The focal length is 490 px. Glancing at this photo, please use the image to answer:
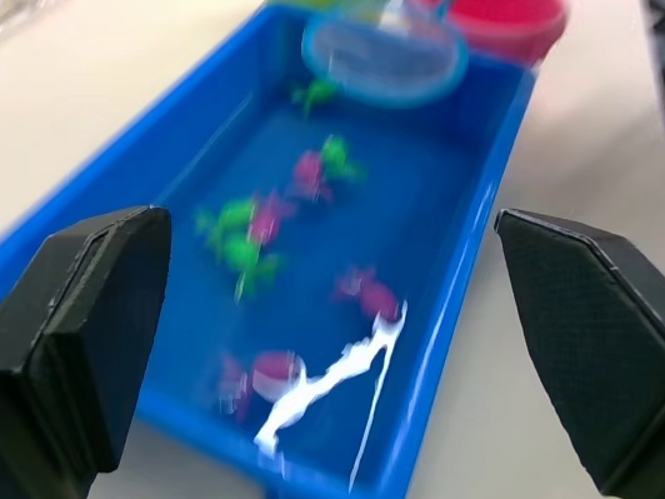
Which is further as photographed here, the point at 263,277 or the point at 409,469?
the point at 263,277

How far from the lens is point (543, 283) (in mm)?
86

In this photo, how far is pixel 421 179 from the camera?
32.4cm

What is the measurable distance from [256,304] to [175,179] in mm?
95

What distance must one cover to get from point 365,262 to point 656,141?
288 millimetres

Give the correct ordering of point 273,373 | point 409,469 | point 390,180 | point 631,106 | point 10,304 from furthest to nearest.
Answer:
point 631,106 > point 390,180 > point 273,373 > point 409,469 > point 10,304

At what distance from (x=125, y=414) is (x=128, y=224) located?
0.094 ft

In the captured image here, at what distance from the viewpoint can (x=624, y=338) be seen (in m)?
0.066

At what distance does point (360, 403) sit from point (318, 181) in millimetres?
144

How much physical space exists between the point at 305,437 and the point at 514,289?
5.81 inches

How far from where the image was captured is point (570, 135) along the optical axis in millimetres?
396

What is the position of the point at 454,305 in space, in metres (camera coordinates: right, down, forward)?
(0.051, 0.023, 0.207)

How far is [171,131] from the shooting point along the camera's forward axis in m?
0.275

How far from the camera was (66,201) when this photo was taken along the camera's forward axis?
0.223m

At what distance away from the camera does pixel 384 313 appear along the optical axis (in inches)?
10.09

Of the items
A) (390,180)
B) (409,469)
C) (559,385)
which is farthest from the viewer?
(390,180)

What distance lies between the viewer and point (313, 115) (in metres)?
0.359

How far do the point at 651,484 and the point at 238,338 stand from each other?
20.0 cm

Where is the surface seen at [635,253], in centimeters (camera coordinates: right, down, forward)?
(4.4, 0.1, 7.3)

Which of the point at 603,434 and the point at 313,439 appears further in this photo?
the point at 313,439

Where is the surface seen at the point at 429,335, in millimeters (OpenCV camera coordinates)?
(38, 34, 197)

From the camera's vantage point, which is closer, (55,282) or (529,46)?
(55,282)

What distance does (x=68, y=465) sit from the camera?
0.062 meters
